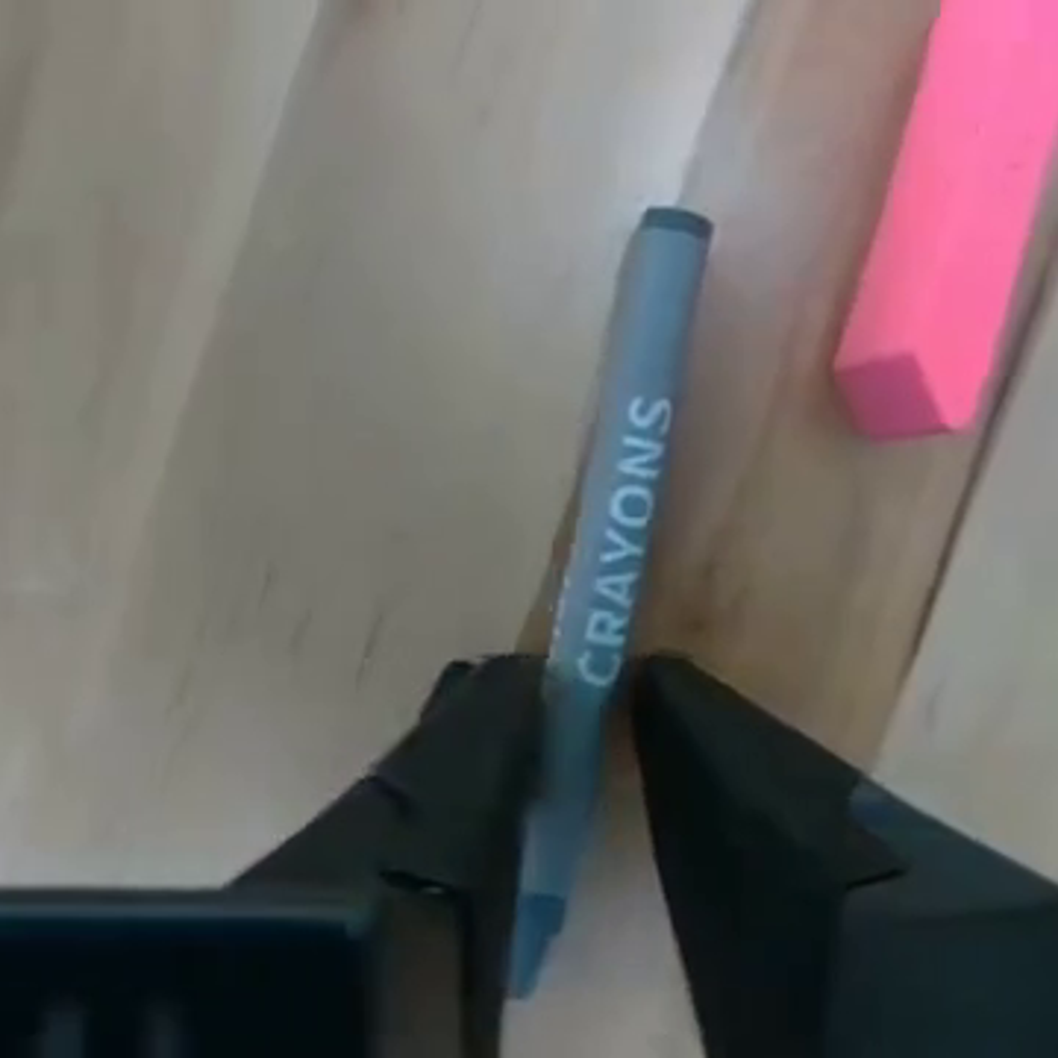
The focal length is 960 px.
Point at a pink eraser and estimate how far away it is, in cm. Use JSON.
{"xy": [971, 204], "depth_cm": 8.5}
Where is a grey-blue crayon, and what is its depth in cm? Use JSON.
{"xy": [630, 442], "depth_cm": 9.0}
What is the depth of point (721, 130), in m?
0.098
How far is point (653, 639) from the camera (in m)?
0.101
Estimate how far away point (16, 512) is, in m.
0.103
